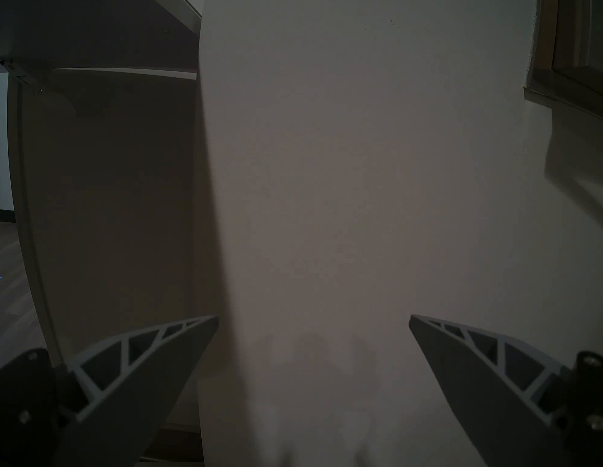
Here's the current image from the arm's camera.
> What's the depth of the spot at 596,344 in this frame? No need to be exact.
About 31 centimetres from the camera.
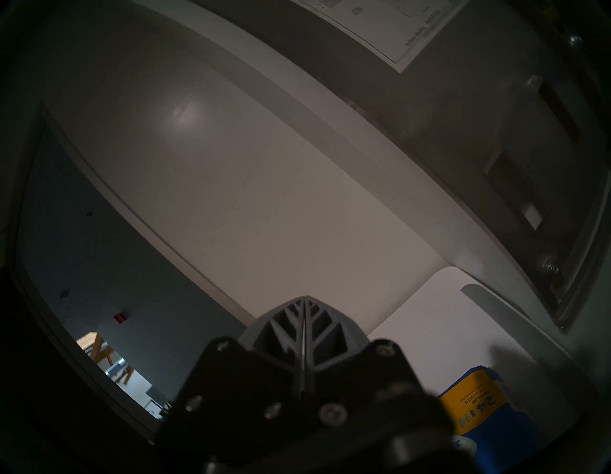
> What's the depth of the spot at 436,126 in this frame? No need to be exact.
About 18 centimetres from the camera.
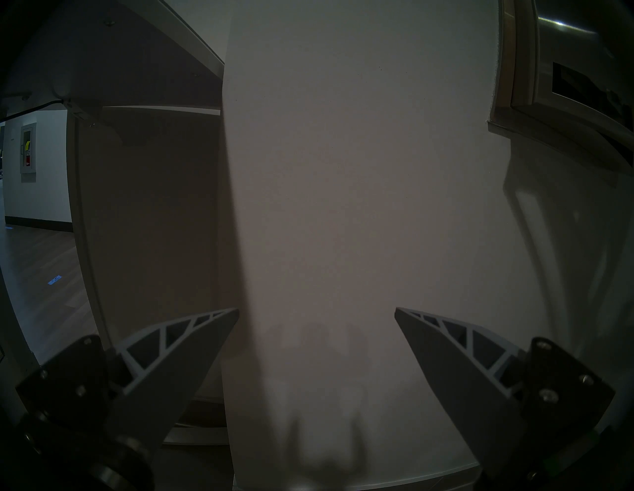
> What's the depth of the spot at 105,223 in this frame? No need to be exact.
About 38 centimetres from the camera.
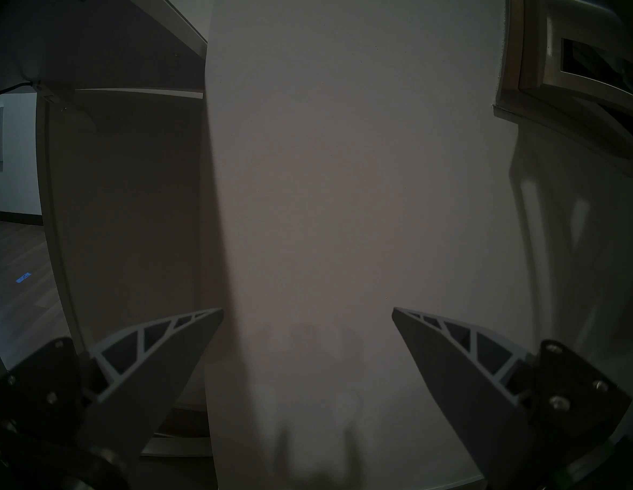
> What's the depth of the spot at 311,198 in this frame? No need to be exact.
About 24 centimetres from the camera.
